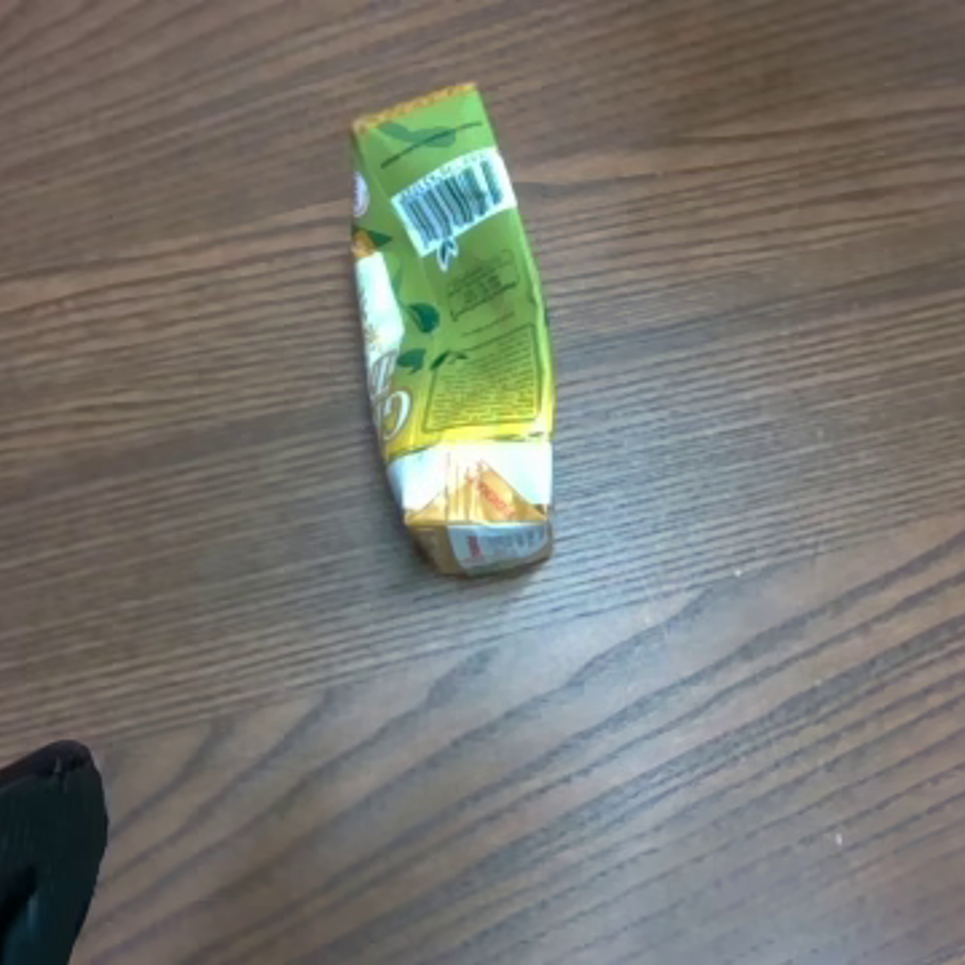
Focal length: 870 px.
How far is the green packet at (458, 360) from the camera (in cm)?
24.6
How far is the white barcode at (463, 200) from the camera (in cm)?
23.9
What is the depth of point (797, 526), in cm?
28.1
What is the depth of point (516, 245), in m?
0.23
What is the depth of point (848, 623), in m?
0.27
